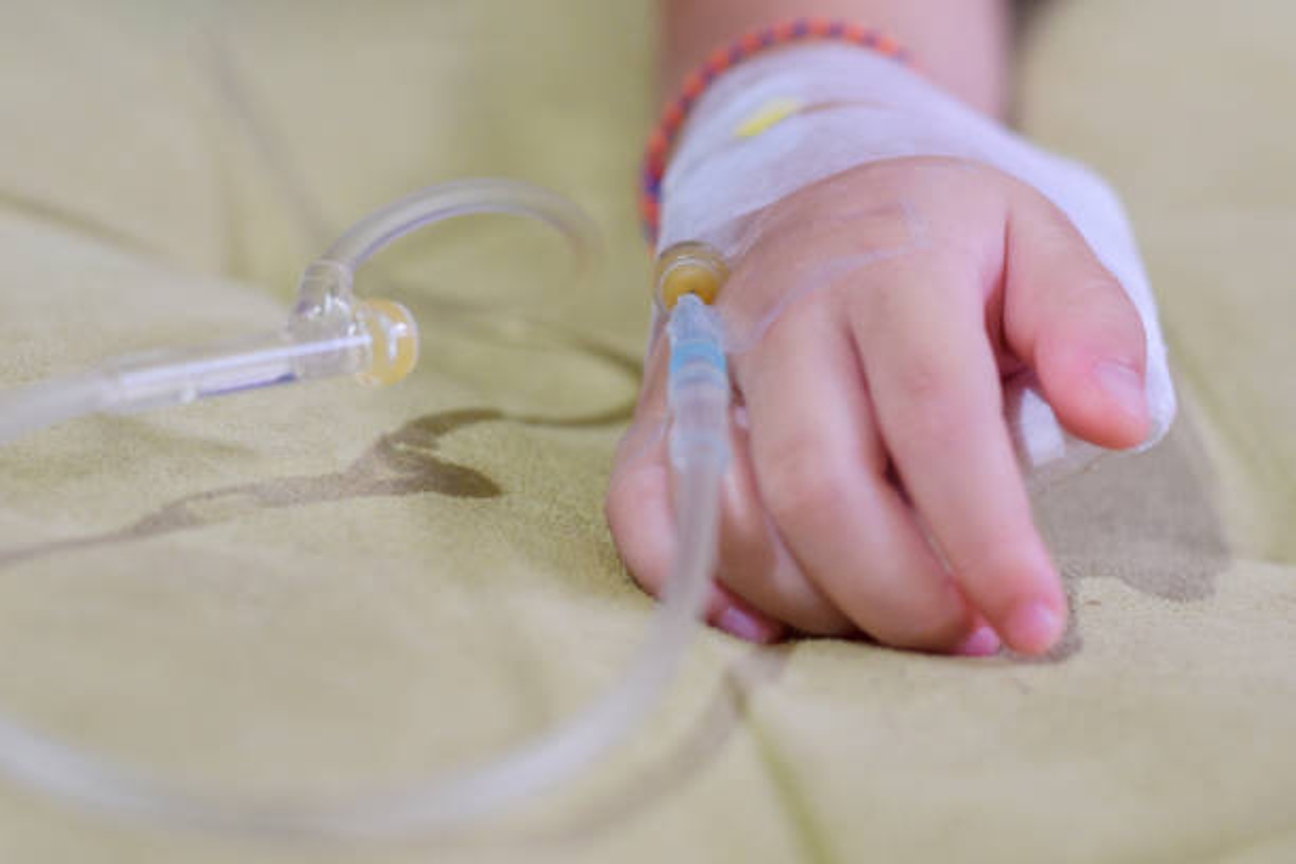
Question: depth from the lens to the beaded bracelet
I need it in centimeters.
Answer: Maybe 30.7 centimetres.

